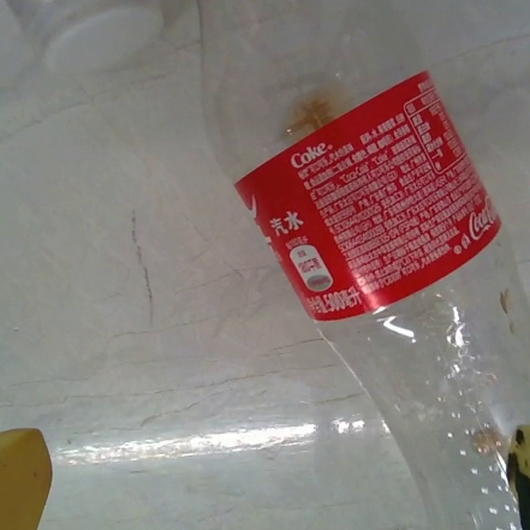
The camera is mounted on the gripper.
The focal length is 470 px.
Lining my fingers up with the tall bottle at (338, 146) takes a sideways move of 0.013 meters right.
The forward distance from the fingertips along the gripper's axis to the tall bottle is 0.038 meters.
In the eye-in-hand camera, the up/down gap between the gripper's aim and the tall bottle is 0.052 meters up.
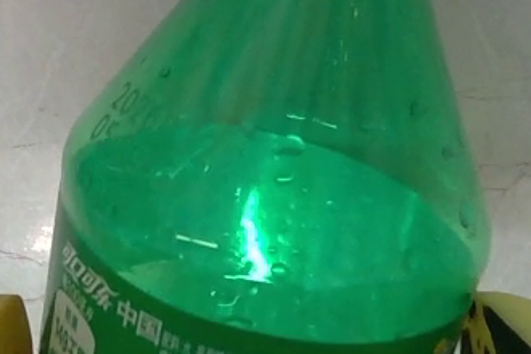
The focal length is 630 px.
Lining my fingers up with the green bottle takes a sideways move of 0.003 meters right.
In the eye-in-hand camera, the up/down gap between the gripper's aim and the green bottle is 0.027 meters up.
